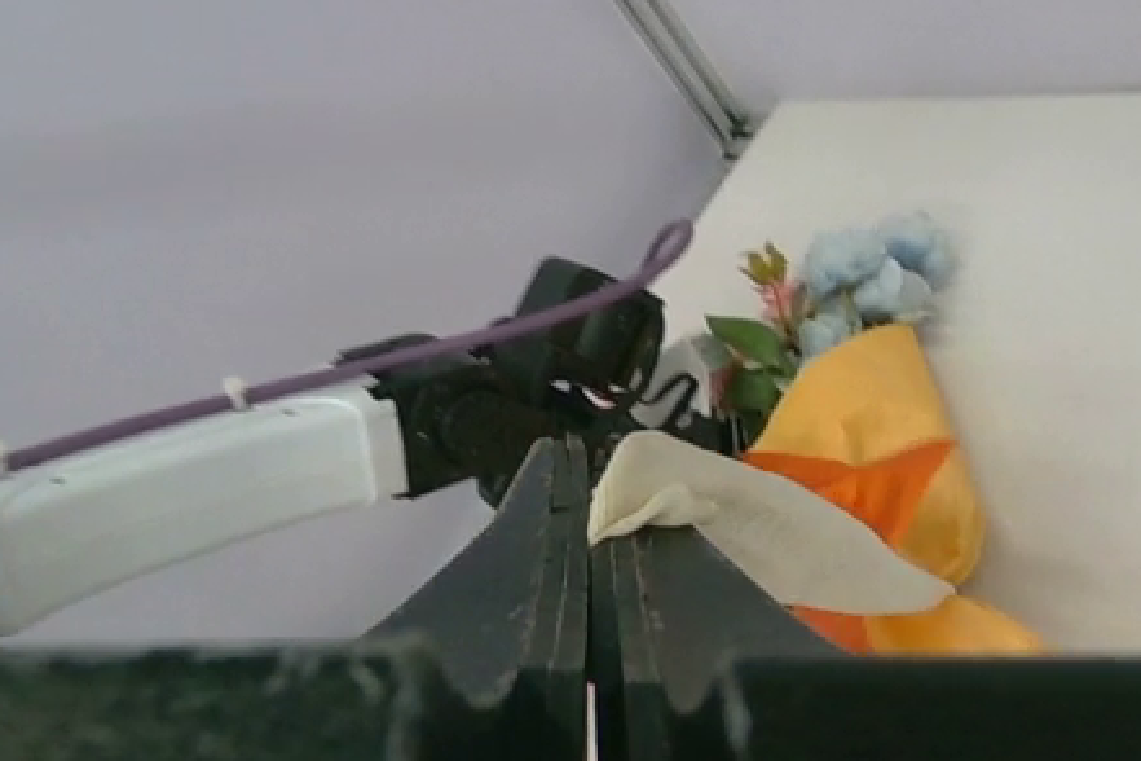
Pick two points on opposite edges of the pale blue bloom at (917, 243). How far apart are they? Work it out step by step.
Real size ≈ 5.5 cm
Edges: (893, 219), (949, 275)
Size in the image = √((949 - 893)² + (275 - 219)²) = 79 px
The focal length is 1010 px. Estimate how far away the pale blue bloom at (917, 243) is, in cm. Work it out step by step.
Distance from the camera = focal length × real size / size in the image = 1010 × 5.5 / 79 = 70.3 cm
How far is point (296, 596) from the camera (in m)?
0.85
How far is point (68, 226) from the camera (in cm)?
68.9
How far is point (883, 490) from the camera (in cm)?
47.6
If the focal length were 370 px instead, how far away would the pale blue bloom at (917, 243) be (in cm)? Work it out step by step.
Distance from the camera = focal length × real size / size in the image = 370 × 5.5 / 79 = 25.8 cm
